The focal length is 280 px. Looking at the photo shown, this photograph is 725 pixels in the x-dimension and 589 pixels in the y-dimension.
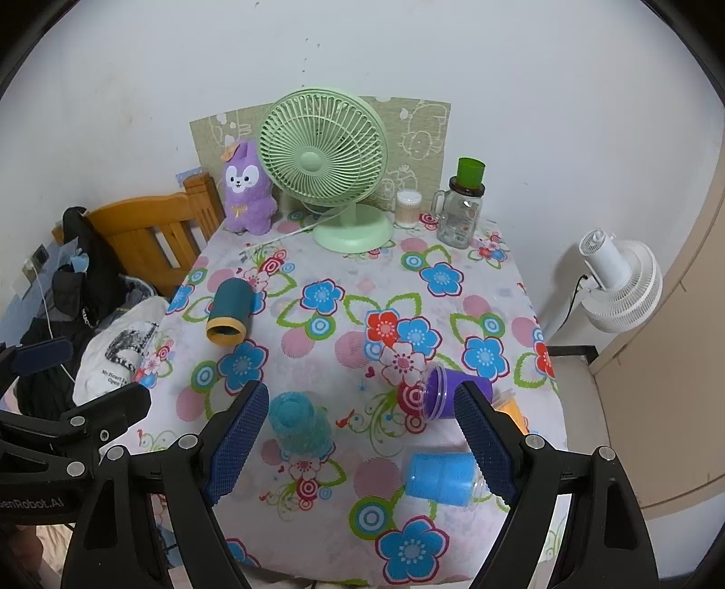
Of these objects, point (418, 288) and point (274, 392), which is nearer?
point (274, 392)

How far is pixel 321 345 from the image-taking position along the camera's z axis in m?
0.420

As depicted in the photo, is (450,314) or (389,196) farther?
(389,196)

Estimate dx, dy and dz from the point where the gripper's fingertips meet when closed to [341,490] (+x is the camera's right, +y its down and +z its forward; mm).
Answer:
(-23, 181, 158)

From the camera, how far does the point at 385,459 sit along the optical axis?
0.311 m

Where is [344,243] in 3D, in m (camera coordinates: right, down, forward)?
(-0.032, -0.136, 0.554)

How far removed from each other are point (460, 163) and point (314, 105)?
28.6 cm

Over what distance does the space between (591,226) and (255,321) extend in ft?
3.059

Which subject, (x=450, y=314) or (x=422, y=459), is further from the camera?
(x=450, y=314)

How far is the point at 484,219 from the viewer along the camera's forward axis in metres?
0.646

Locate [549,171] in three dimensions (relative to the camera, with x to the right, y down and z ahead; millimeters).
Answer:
(472, -346, 515)

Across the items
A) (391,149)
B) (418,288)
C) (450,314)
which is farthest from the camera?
(391,149)

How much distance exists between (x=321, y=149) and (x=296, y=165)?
5.3 cm

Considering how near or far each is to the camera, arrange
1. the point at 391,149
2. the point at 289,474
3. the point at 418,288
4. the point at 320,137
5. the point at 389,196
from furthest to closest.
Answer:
the point at 389,196 > the point at 391,149 > the point at 418,288 > the point at 320,137 > the point at 289,474

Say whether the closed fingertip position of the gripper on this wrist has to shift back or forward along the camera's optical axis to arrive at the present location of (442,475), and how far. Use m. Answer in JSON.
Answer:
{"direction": "forward", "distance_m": 0.114}

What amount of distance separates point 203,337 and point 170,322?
0.328 feet

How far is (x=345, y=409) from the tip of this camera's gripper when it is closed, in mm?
247

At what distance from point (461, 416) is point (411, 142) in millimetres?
592

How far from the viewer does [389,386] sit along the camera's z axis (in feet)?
1.230

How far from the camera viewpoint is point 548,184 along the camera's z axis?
54.2cm

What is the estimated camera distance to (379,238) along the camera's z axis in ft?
1.865

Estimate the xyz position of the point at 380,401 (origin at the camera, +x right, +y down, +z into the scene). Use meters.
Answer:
(0.028, 0.123, 0.362)

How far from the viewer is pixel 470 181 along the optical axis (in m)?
0.454

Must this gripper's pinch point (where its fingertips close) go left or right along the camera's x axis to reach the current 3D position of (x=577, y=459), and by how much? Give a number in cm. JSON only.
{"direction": "right", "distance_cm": 6.9}

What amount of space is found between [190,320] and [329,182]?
352 millimetres

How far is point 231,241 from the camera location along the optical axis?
60.4 cm

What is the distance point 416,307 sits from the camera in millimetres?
464
